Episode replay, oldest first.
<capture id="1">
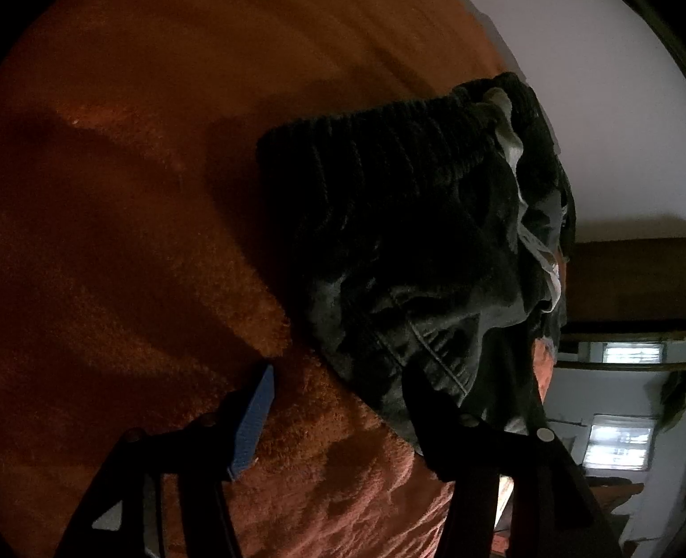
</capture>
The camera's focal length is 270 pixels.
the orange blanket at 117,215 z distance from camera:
0.073 m
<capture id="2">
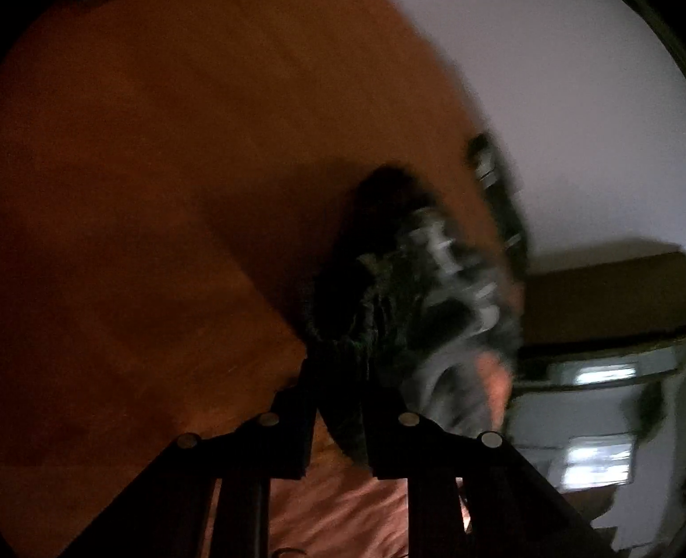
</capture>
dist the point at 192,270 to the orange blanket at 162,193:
0.055 m
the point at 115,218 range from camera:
0.115 m
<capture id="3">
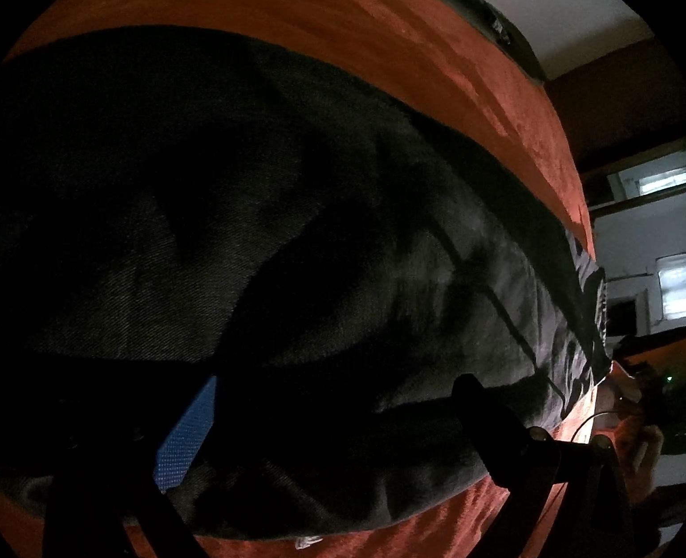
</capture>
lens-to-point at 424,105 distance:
0.208 m
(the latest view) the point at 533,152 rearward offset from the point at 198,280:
0.231 m
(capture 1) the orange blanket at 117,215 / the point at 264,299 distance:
0.072 m
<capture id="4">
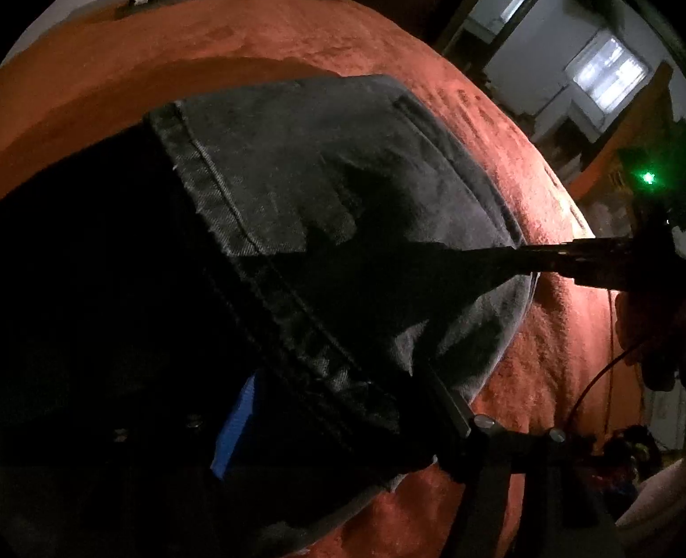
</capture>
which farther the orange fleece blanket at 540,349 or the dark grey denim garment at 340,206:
the orange fleece blanket
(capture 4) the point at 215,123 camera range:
0.119 m
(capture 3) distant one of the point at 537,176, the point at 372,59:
the point at 537,176
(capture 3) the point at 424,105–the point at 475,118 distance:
0.096 m
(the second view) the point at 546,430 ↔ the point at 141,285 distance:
3.354 m
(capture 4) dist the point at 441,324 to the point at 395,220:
0.065 m
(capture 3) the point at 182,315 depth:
0.094 m
